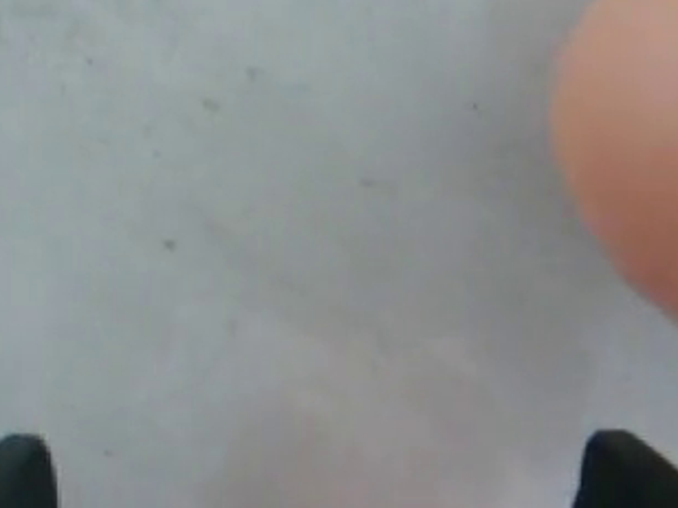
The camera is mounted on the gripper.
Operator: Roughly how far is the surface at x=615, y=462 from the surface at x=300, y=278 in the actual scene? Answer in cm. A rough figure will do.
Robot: 4 cm.
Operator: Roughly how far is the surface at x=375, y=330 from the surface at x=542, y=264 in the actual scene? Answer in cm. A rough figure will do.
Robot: 2 cm.
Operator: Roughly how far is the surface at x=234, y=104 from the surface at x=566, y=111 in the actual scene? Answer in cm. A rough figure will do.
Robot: 4 cm.
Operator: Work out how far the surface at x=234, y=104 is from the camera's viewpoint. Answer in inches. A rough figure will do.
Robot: 5 in.
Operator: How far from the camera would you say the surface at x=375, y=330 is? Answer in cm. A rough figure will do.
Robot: 13 cm.
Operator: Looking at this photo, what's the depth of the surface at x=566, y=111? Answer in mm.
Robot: 106 mm.
